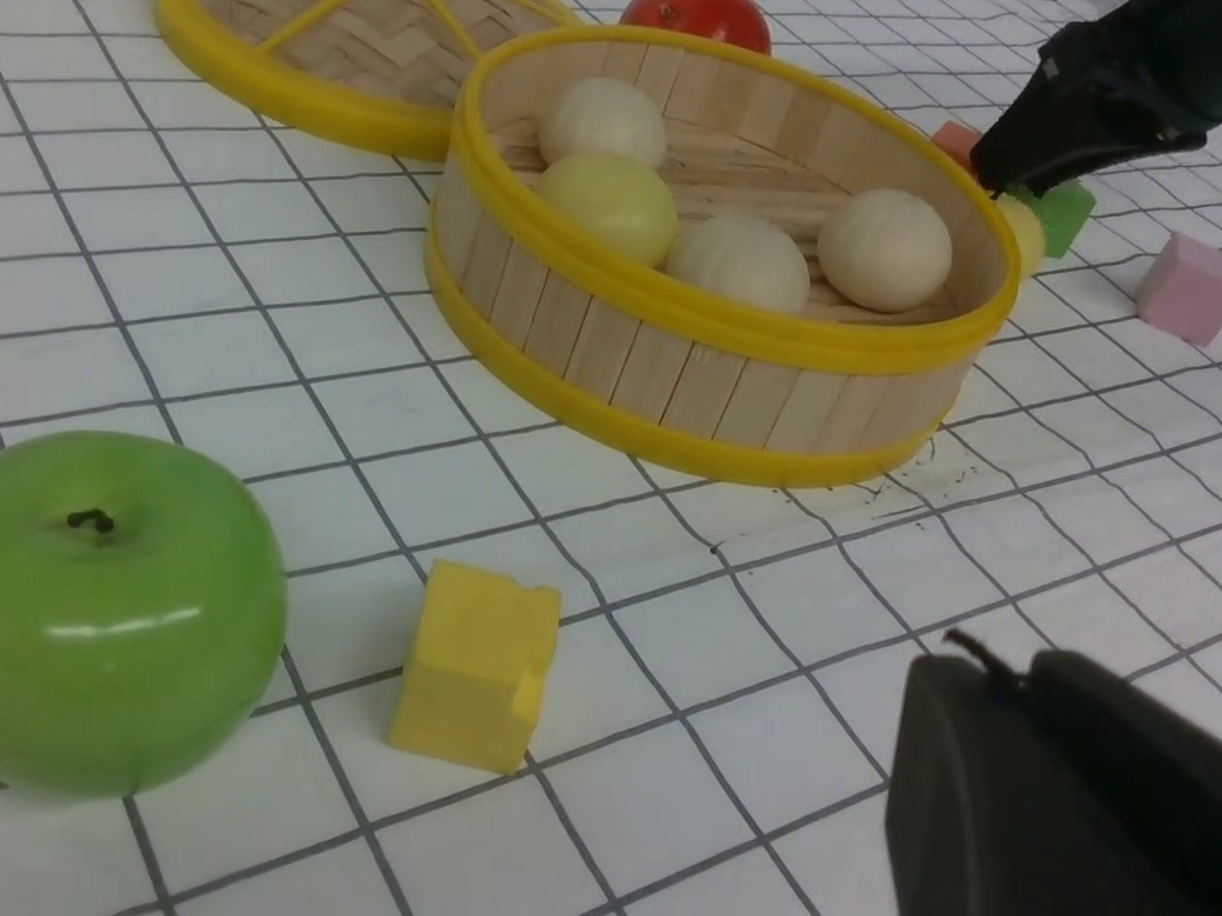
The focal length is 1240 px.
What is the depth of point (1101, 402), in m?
0.534
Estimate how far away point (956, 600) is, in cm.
41.4
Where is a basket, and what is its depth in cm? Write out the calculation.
Location: (755, 396)
Opposite edges: (444, 170), (979, 349)
Size in the image = sqrt((979 - 444)**2 + (349 - 170)**2) = 564 px
Real size ~ 19.4 cm
Distance = focal length * real size / size in the image = 1240 * 19.4 / 564 = 42.7 cm
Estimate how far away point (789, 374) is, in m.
0.403
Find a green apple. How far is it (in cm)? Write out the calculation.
Location: (93, 614)
Opposite edges: (94, 432), (94, 795)
Size in the image = 795 - 432 = 363 px
Real size ~ 7.5 cm
Distance = focal length * real size / size in the image = 1240 * 7.5 / 363 = 25.6 cm
